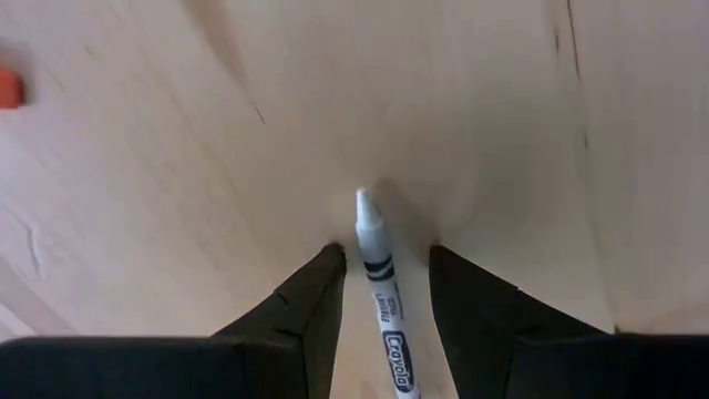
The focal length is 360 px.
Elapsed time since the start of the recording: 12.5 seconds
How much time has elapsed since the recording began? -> The elapsed time is 12.5 seconds.
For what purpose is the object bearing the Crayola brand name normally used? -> It is normally used for drawing and colouring.
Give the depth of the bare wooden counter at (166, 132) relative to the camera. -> approx. 8.9 cm
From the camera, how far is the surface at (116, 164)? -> approx. 9.2 cm
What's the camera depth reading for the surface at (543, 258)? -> approx. 10.7 cm
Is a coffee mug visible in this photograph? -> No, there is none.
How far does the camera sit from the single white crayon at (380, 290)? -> approx. 10.5 cm
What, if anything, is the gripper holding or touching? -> Nothing; its jaws are open.
